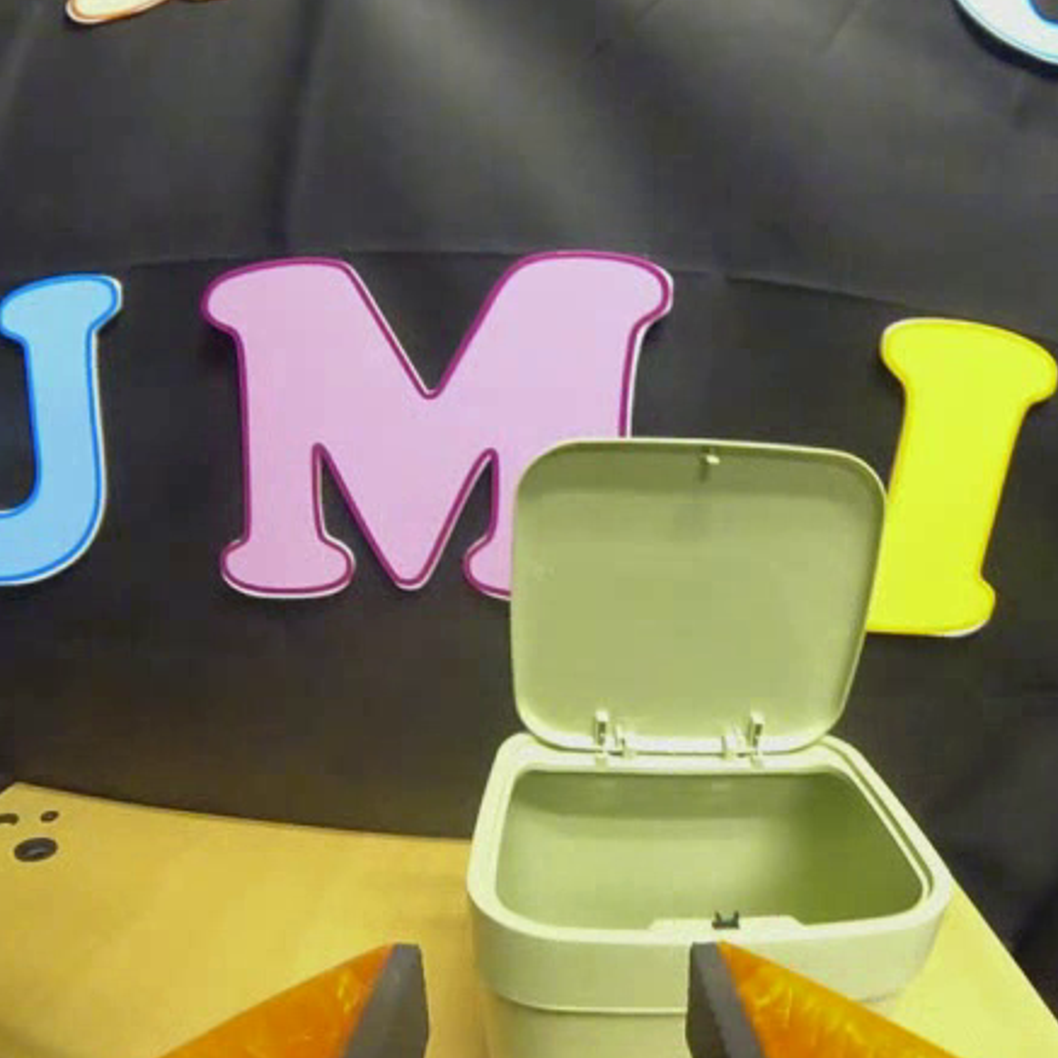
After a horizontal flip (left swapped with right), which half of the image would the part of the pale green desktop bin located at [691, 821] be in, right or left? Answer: left
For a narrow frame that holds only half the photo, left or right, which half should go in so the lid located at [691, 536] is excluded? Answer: left
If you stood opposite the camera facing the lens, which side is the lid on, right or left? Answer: left
